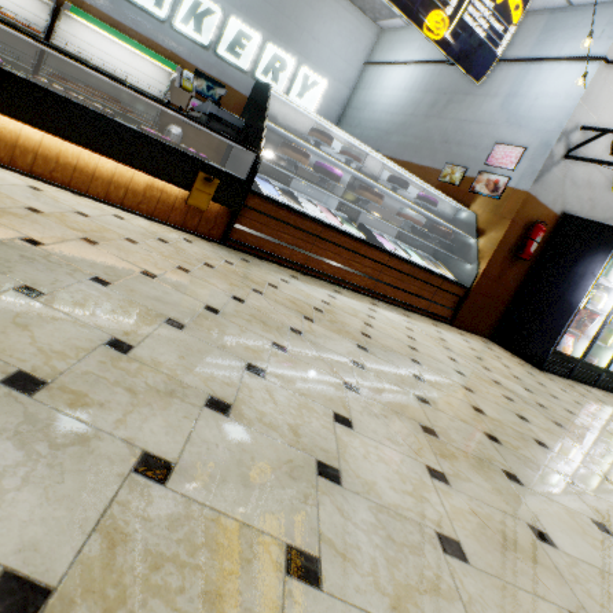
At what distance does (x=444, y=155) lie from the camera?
763 centimetres

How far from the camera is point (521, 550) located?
67.3 inches

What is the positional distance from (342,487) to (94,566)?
0.84 metres

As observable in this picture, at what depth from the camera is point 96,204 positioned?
3.54 meters

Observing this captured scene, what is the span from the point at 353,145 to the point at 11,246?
4609mm

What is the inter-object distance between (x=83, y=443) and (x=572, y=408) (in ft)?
17.2

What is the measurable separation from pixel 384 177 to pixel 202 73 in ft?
13.7

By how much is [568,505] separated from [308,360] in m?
1.45

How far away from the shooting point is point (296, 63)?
9.17 m

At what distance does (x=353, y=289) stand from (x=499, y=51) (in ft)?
14.6

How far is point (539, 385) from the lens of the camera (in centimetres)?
547

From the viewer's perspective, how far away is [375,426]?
6.86 ft

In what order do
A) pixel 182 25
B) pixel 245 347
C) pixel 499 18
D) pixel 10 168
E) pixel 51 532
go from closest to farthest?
pixel 51 532
pixel 245 347
pixel 10 168
pixel 499 18
pixel 182 25

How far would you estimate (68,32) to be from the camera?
6.89 meters

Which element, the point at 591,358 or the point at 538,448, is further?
the point at 591,358

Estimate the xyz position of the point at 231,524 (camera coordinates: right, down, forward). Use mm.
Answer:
(-189, 533, 1127)

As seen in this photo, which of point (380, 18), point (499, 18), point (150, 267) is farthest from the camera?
point (380, 18)

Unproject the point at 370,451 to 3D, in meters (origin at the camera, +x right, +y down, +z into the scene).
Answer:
(0.25, 0.57, 1.84)

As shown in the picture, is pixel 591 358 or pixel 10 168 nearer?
pixel 10 168

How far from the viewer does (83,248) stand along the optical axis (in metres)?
2.42

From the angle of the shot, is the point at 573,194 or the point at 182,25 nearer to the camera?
the point at 573,194

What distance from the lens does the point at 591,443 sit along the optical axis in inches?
153

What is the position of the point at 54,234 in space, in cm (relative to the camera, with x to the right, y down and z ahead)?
(-144, -42, 240)
